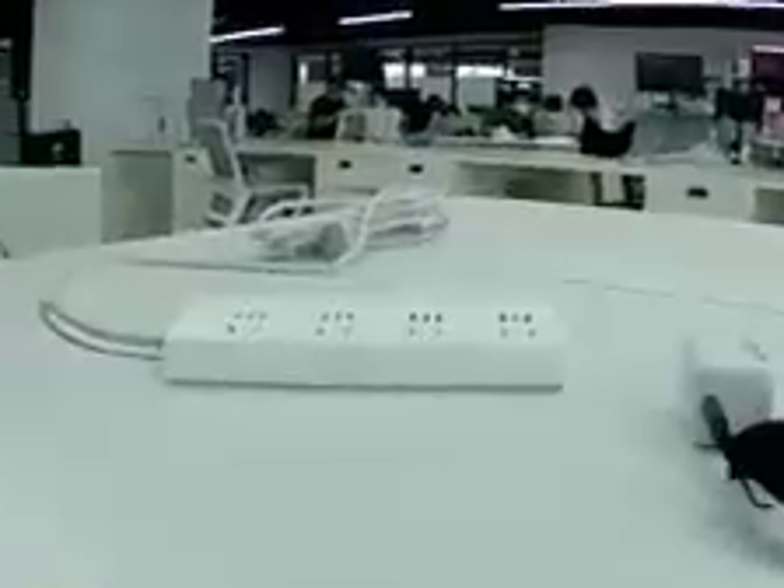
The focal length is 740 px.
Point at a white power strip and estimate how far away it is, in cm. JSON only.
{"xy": [369, 341], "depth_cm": 34.8}
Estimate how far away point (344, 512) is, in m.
0.24
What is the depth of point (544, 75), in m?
5.37
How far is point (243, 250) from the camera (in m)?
0.72
